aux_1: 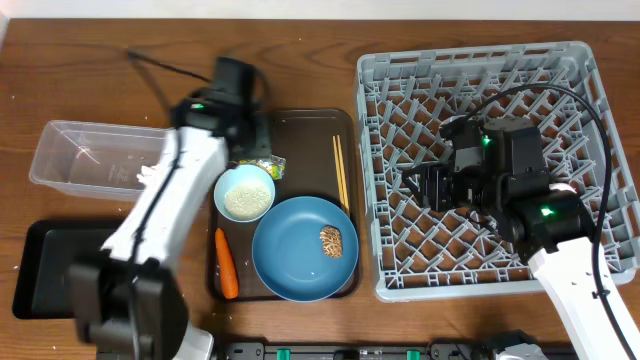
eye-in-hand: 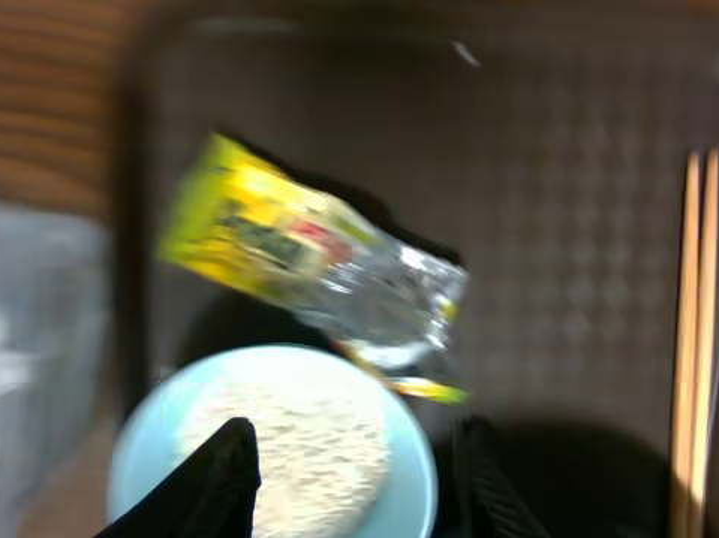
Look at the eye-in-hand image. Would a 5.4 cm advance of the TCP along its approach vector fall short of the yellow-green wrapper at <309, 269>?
yes
